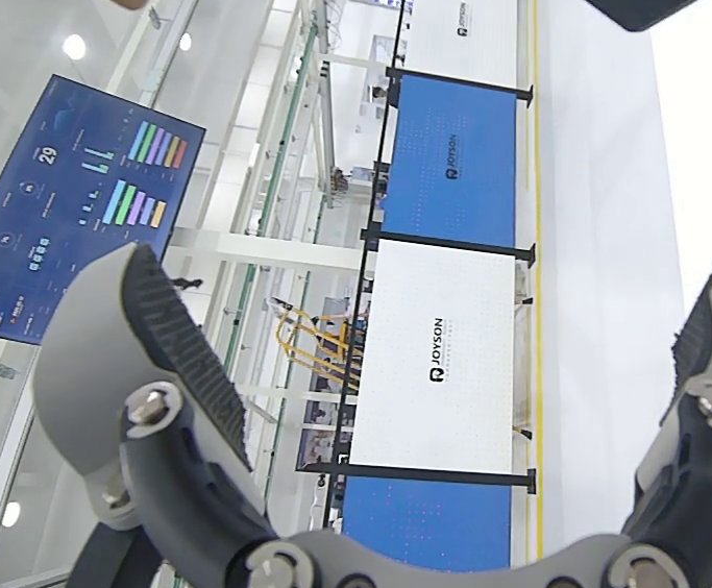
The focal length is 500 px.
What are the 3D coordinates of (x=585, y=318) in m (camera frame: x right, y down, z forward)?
(1.091, 0.127, 2.264)

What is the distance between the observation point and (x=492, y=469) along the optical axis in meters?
2.838

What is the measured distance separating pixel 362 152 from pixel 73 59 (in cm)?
326.0

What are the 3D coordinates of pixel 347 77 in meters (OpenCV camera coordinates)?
(-0.131, -2.829, 6.481)

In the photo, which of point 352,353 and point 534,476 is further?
point 352,353

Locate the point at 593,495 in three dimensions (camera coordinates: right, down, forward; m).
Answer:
(0.979, 0.851, 1.987)

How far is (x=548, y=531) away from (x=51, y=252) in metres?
3.115

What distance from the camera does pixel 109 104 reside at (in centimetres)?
335.2

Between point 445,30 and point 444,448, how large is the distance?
3141 millimetres

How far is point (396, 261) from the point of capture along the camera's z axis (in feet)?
10.460

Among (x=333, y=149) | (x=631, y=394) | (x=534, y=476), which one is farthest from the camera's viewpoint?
(x=333, y=149)

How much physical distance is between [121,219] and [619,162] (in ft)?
9.421

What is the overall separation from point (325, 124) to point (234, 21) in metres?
1.829

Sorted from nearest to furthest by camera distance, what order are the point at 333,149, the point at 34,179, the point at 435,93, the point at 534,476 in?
the point at 534,476, the point at 34,179, the point at 435,93, the point at 333,149

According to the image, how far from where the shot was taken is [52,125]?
322.9cm

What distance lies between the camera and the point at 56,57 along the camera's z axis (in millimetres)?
5643

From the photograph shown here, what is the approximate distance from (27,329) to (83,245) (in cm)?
53.9

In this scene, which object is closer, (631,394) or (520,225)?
(631,394)

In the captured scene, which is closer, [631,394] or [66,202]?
[631,394]

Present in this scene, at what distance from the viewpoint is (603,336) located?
207.0cm

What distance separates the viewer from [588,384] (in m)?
2.154

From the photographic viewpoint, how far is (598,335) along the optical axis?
2111 millimetres

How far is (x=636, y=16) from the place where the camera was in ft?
0.491
